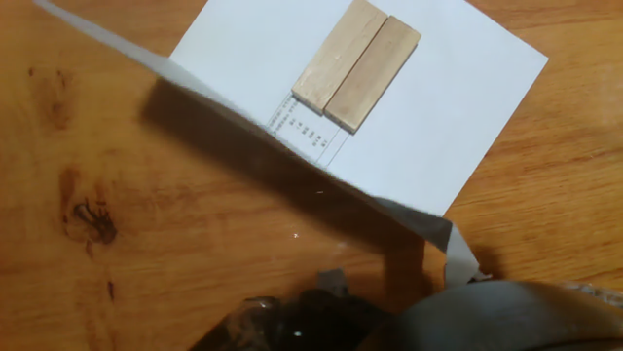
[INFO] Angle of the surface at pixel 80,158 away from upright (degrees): 90
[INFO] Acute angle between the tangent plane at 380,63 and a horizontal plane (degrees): 2
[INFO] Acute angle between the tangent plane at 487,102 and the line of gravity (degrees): 90
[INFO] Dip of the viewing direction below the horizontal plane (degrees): 86
